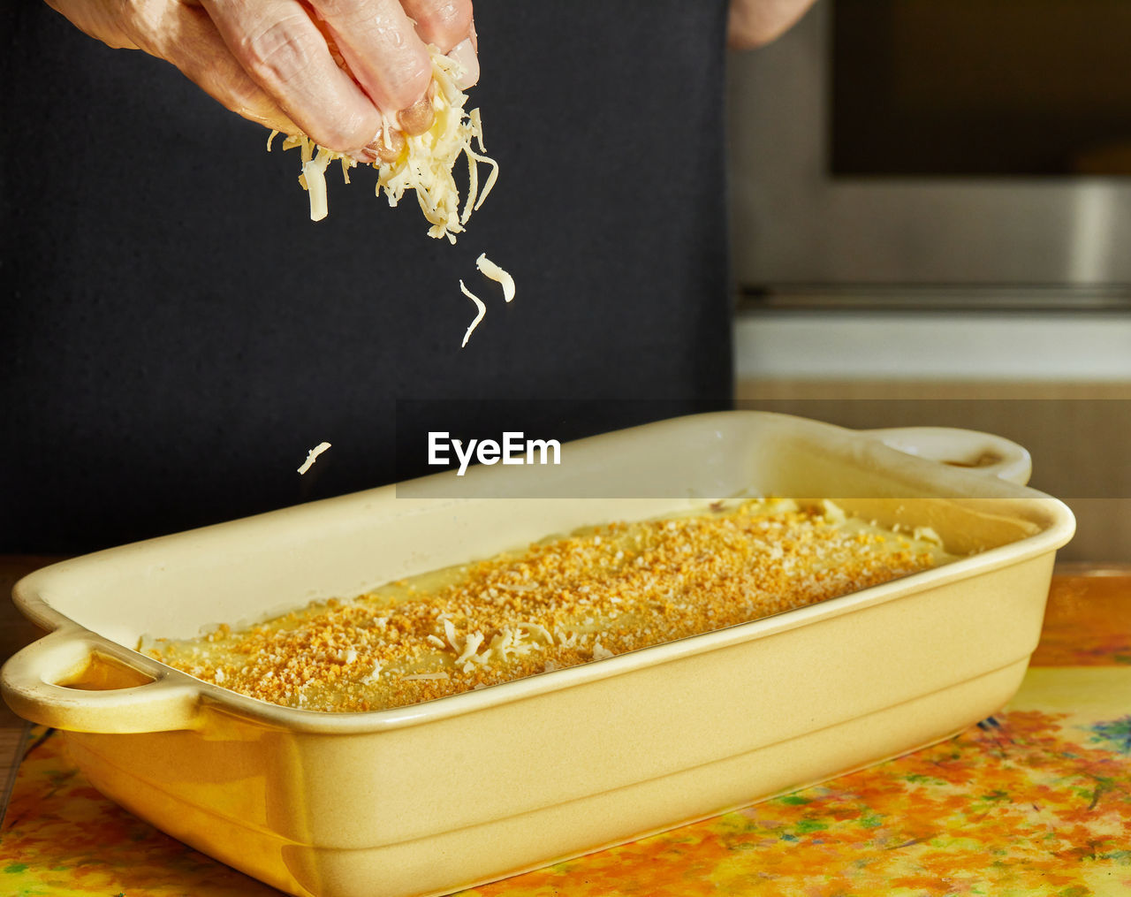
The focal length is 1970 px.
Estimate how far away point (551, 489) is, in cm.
65.5
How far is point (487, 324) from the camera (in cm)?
76.4
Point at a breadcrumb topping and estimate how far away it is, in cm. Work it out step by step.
Location: (552, 606)
Edge pixels: (156, 657), (931, 533)
Size in pixels = sqrt((931 - 156)^2 + (657 - 533)^2) = 785 px
Physical size: about 23.2 cm
Distance = focal length * physical size / size in pixels = 1970 * 23.2 / 785 = 58.2 cm
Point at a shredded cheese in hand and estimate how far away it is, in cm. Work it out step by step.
Location: (419, 158)
Edge pixels: (303, 188), (482, 142)
Size in pixels = sqrt((482 - 303)^2 + (188 - 142)^2) = 185 px
Physical size: about 5.2 cm
Distance = focal length * physical size / size in pixels = 1970 * 5.2 / 185 = 55.4 cm
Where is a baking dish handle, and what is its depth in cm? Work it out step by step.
Location: (960, 449)
Edge pixels: (861, 431), (1030, 465)
Size in pixels = sqrt((1030 - 861)^2 + (465 - 431)^2) = 172 px
Physical size: about 5.7 cm
Distance = focal length * physical size / size in pixels = 1970 * 5.7 / 172 = 65.3 cm
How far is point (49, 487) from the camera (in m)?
0.725
